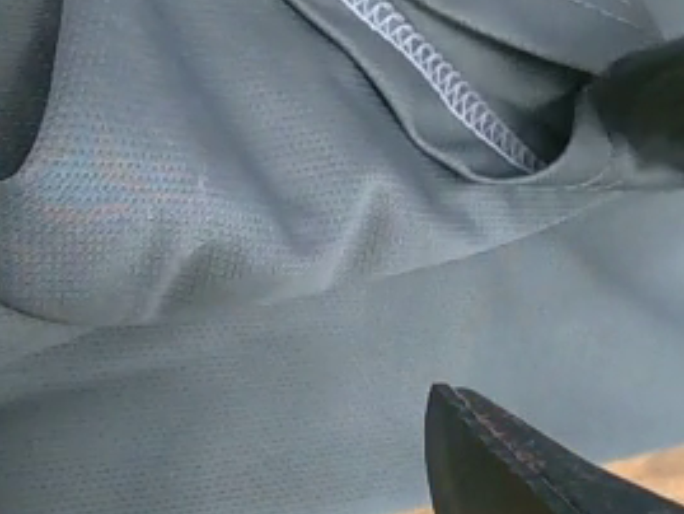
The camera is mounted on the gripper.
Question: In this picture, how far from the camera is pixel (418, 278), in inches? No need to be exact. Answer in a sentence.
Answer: Pixel (418, 278) sits 8 inches from the camera.

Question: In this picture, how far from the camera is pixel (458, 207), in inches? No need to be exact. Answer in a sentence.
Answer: Pixel (458, 207) sits 8 inches from the camera.

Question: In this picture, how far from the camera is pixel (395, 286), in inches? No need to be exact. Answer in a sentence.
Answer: Pixel (395, 286) sits 8 inches from the camera.

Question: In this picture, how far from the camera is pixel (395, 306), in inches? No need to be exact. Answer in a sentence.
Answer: Pixel (395, 306) sits 8 inches from the camera.

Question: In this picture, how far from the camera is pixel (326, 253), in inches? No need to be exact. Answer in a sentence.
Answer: Pixel (326, 253) sits 7 inches from the camera.

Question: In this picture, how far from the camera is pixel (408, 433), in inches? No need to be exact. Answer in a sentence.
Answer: Pixel (408, 433) sits 8 inches from the camera.

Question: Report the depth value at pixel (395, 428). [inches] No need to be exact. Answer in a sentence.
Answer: Pixel (395, 428) has a depth from the camera of 8 inches.

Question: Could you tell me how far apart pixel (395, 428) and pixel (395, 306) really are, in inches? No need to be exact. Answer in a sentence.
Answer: The vector from pixel (395, 428) to pixel (395, 306) has a length of 1 inch.

